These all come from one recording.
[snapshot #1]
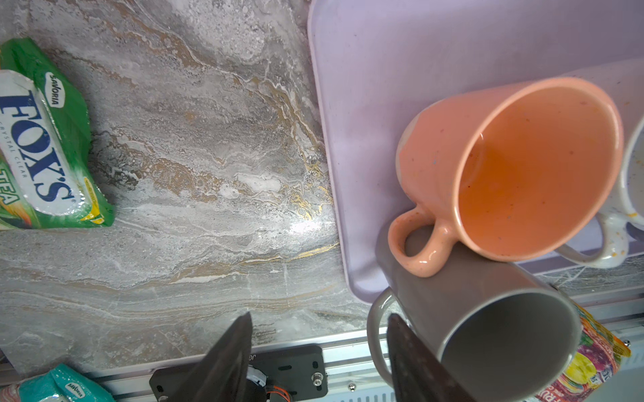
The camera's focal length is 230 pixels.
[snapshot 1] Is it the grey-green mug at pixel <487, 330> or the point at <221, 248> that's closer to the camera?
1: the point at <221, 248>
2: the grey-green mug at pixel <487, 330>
2
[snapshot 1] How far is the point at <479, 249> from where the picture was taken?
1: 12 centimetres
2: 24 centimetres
1
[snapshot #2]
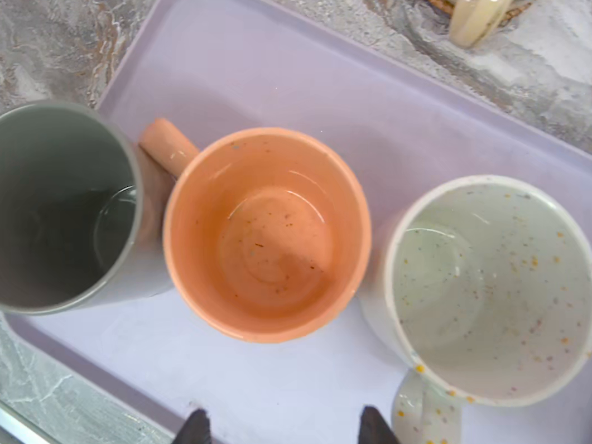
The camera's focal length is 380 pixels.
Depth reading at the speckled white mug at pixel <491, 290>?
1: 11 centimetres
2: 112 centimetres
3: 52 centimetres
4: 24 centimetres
4
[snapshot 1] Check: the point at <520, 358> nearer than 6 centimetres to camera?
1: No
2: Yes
1
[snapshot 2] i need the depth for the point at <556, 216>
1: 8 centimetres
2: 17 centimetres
2
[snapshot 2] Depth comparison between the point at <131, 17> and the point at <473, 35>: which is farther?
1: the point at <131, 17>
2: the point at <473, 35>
1
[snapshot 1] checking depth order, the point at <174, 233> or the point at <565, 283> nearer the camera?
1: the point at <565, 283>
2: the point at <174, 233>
2
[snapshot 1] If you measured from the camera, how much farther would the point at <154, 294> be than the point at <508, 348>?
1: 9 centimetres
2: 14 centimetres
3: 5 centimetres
1
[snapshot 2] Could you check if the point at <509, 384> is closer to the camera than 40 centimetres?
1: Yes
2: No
1
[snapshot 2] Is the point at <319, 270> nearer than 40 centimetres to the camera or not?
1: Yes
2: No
1
